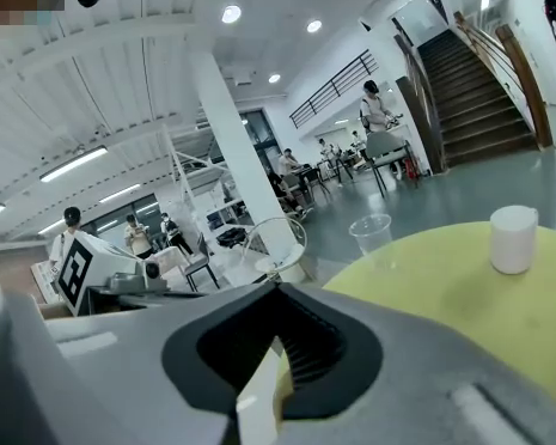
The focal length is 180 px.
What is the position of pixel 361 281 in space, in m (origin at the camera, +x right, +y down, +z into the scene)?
(0.200, 0.147, 0.414)

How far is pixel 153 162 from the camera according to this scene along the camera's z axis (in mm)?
4036

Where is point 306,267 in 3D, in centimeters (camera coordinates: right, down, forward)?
(27.6, 43.9, 175.2)

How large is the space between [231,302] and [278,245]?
5.795 feet

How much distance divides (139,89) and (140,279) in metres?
2.768

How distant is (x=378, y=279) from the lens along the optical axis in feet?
1.281

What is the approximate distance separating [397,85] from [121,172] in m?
5.794

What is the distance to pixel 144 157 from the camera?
3497mm

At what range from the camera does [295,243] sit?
1.879m

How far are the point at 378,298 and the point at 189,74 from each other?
2761 mm

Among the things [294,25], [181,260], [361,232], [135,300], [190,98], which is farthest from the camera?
[294,25]

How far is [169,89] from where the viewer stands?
1895 millimetres

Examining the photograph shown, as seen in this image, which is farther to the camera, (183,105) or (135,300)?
(183,105)

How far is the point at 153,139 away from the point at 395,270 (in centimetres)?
421.6

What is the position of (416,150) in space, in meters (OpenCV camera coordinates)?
(1.806, -0.878, 1.868)

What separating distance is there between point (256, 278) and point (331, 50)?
764.3 centimetres

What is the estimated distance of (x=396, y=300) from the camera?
0.311 metres

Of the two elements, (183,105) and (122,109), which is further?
(183,105)

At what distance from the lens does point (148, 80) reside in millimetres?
1541

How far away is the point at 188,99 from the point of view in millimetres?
2163

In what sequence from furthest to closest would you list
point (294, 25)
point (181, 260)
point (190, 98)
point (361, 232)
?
point (294, 25), point (181, 260), point (190, 98), point (361, 232)

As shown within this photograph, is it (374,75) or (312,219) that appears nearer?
(312,219)

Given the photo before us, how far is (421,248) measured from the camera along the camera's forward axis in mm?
391
